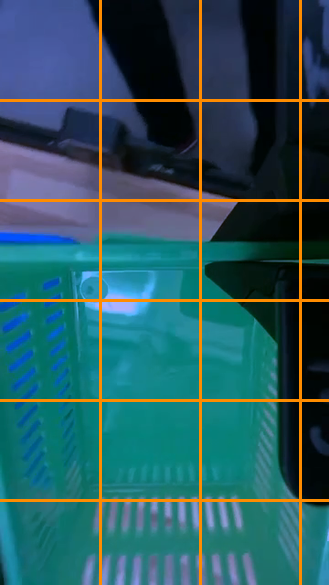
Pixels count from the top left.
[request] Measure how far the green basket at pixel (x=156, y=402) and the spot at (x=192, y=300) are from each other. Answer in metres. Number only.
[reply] 0.075
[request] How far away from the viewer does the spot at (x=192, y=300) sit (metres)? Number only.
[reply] 0.182
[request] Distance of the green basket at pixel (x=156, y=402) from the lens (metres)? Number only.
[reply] 0.200
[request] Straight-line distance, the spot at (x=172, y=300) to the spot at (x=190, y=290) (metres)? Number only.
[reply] 0.013
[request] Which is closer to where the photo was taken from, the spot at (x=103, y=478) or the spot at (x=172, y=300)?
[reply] spot at (x=172, y=300)
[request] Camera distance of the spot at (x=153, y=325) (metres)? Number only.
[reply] 0.187
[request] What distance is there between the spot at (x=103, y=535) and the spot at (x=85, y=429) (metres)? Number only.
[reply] 0.066
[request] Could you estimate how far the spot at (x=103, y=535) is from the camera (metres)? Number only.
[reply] 0.191
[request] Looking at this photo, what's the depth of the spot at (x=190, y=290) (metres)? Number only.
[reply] 0.181
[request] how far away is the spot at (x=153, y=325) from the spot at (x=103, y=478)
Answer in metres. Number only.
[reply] 0.123
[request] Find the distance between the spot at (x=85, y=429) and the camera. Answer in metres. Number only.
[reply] 0.206
